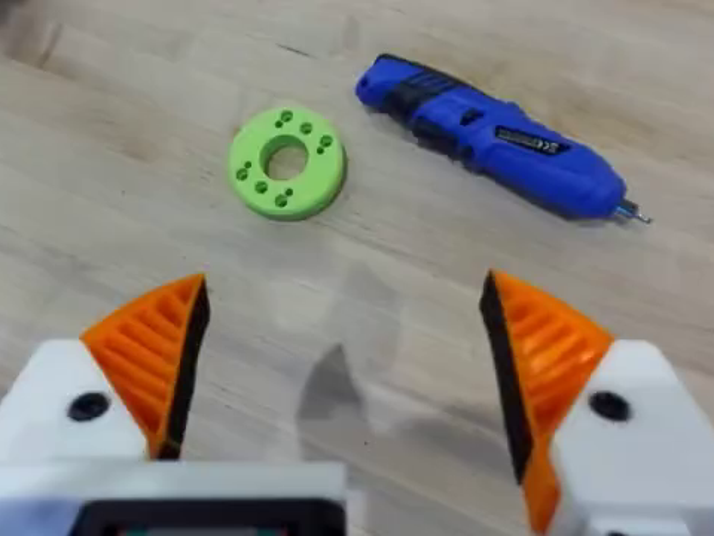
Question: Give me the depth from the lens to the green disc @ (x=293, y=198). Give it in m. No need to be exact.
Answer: Looks like 0.41 meters.

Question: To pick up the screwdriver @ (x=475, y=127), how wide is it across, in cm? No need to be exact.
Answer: My estimate is 5 centimeters.

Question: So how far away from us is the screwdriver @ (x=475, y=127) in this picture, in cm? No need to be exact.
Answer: The depth is 38 centimeters.

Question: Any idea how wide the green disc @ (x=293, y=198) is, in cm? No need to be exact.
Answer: About 9 centimeters across.

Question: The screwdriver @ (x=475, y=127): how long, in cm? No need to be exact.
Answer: That's around 22 centimeters.

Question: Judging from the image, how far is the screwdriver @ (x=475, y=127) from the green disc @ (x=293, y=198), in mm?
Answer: Close to 140 millimeters.

